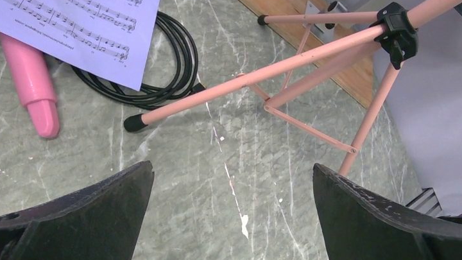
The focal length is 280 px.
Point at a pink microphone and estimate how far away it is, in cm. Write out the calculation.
Pixel: (26, 63)
Endpoints: (19, 41), (50, 137)
Apparent span = √((50 − 19)² + (137 − 41)²) = 101 px
Real span ≈ 10.3 cm
Depth = focal length × real span / apparent span = 280 × 10.3 / 101 = 28.6 cm
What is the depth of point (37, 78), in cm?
28.2
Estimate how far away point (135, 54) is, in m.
0.354
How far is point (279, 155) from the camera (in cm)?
48.8
